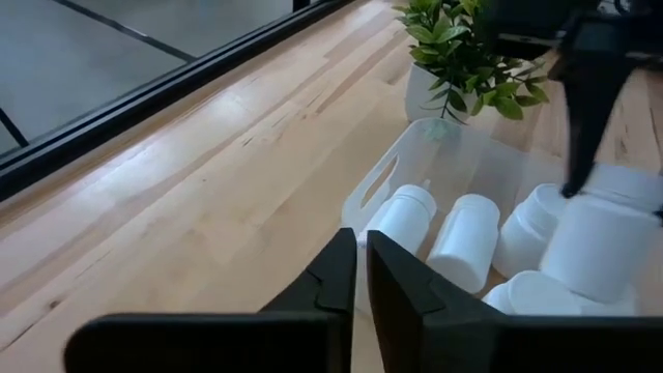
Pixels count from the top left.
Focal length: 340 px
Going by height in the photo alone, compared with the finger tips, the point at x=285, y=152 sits higher.
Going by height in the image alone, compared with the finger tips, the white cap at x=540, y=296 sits lower.
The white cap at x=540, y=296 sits 13 cm from the gripper's fingertips.
